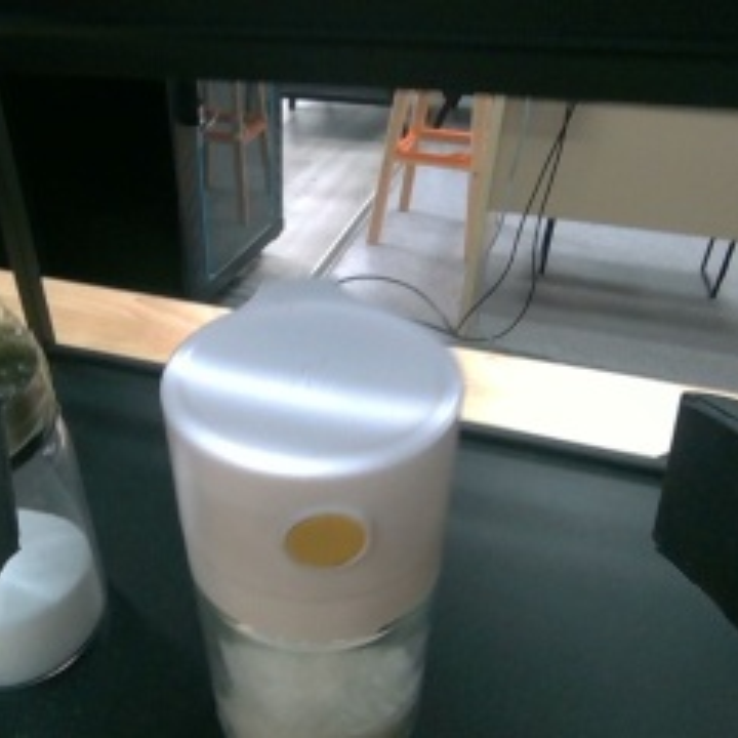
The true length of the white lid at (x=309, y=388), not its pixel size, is 3.0in.
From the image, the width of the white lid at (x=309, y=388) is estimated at 2.1in.
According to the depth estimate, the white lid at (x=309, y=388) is 5.0in from the camera.
